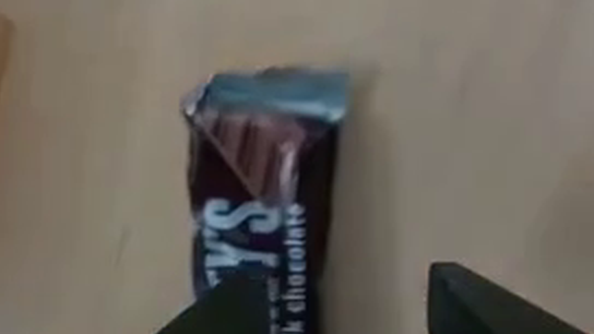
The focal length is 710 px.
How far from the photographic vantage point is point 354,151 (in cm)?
13.1

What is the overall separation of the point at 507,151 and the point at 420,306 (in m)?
0.034

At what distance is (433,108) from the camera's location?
0.412ft

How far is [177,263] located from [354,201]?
40mm

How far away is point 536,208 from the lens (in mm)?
126

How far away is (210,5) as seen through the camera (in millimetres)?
131

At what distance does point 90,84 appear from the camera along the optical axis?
14.0cm

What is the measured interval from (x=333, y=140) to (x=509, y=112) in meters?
0.031

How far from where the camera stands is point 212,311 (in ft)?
0.280

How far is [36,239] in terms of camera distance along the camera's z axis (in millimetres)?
152

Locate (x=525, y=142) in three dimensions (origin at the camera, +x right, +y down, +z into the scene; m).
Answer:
(0.040, -0.004, 0.124)

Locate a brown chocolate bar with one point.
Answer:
(263,273)

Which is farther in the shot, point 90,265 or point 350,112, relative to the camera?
point 90,265

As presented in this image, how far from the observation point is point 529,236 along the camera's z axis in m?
0.127

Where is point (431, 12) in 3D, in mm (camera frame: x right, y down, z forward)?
(23, -27, 122)

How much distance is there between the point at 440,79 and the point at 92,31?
67 mm

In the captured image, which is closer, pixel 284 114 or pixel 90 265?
pixel 284 114

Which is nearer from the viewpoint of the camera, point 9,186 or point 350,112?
point 350,112
